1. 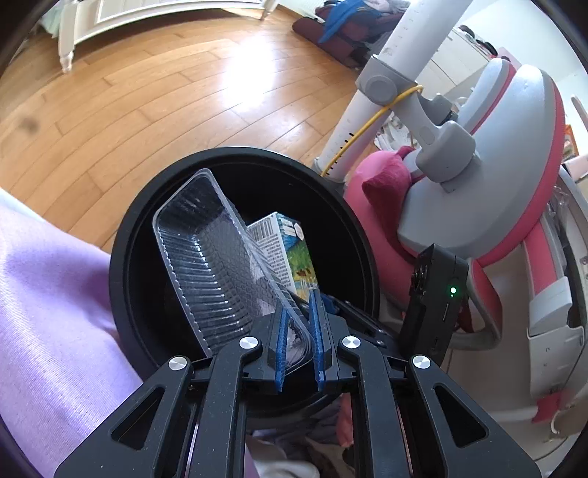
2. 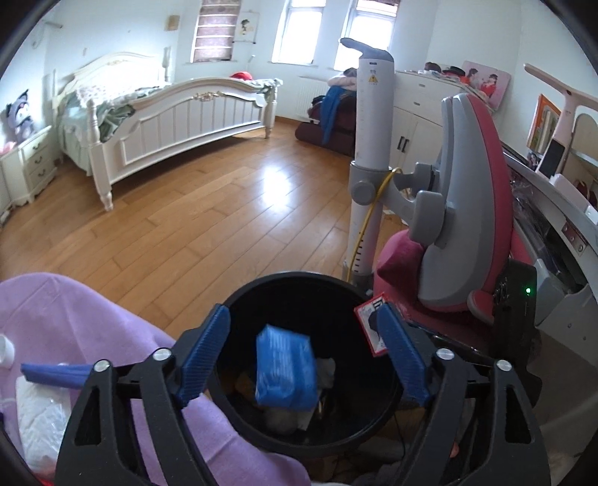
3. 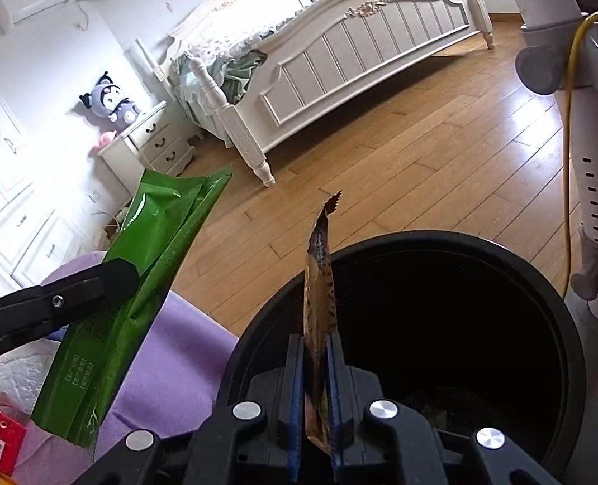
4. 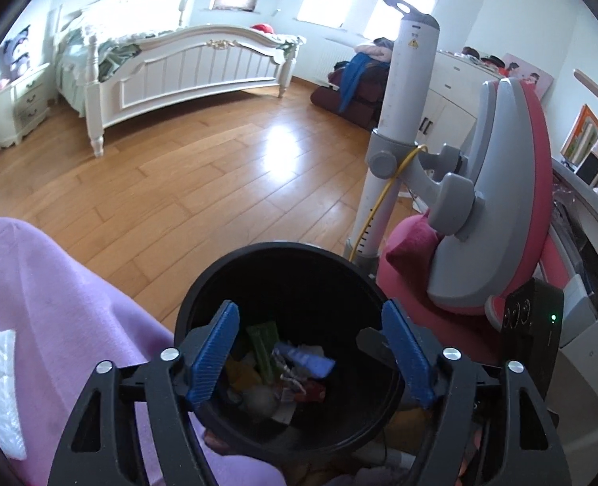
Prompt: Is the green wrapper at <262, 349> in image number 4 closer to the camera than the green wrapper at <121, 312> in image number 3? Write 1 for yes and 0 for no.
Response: 0

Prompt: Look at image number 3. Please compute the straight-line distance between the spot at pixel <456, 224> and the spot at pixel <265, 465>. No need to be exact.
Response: 921 mm

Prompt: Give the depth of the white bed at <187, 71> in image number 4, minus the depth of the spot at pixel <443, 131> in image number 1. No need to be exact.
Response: 944 mm

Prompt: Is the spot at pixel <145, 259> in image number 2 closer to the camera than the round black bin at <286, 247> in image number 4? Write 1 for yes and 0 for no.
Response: 0

